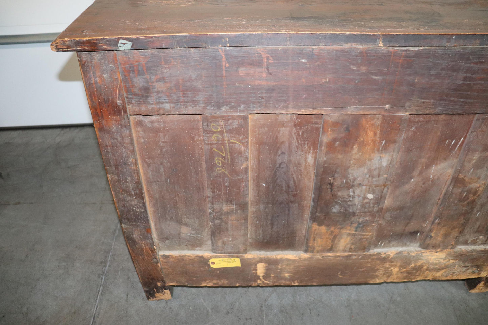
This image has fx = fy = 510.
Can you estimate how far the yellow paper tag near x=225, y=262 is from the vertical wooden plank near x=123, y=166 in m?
0.54
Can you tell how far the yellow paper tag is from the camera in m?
1.88
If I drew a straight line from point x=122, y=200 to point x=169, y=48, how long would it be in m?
0.57
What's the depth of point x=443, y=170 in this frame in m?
1.67
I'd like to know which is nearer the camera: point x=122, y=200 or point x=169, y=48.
point x=169, y=48
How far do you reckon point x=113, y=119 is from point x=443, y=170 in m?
1.07
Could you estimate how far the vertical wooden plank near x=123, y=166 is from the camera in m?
1.64
